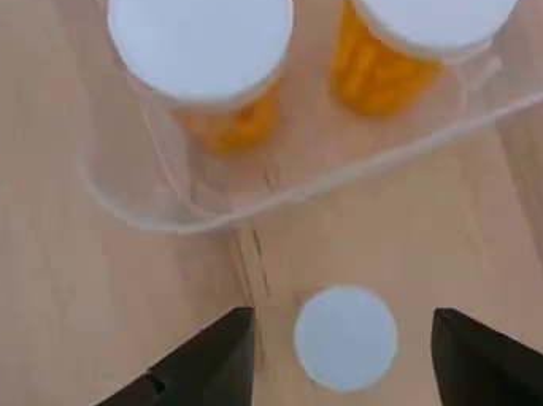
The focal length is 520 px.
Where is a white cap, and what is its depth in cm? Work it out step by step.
Pixel: (200, 8)
Opposite edges: (108, 27), (291, 27)
Size in pixels = 291 − 108 = 183 px
True size ≈ 4.7 cm
Depth = focal length × true size / size in pixels = 520 × 4.7 / 183 = 13.4 cm
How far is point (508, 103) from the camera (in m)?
0.211
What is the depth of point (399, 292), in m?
0.200
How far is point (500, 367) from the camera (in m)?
0.077
